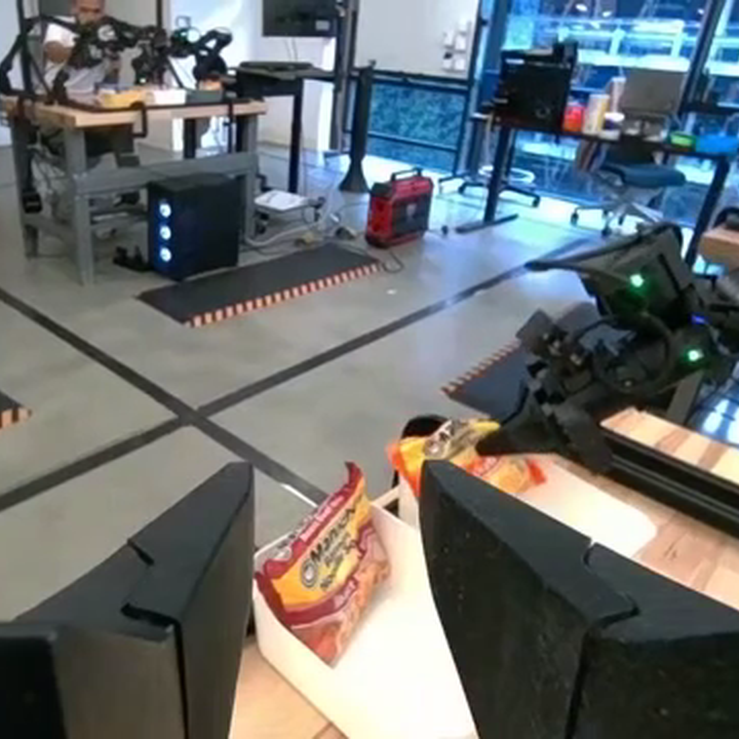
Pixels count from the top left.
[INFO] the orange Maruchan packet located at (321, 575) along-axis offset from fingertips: 0.315 meters.
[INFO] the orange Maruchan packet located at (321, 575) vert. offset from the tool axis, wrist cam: 0.252 meters down.
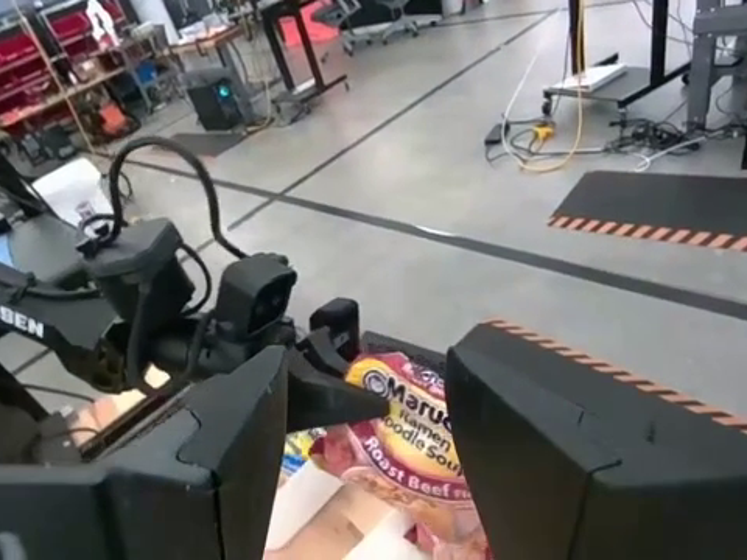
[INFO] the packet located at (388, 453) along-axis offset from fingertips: 0.168 meters.
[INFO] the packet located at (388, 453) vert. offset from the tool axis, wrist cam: 0.161 meters down.
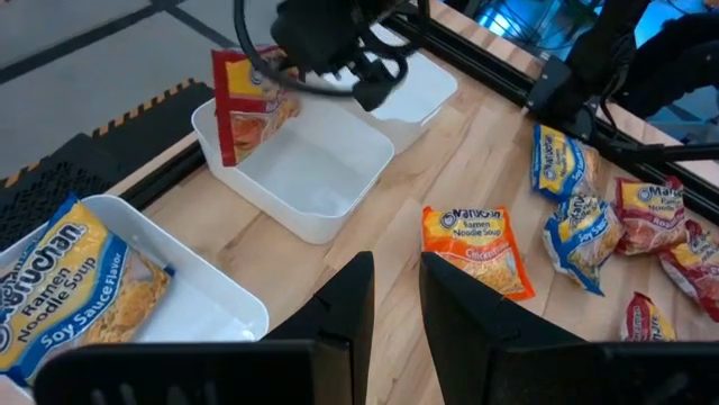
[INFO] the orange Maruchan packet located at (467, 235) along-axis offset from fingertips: 0.296 meters.
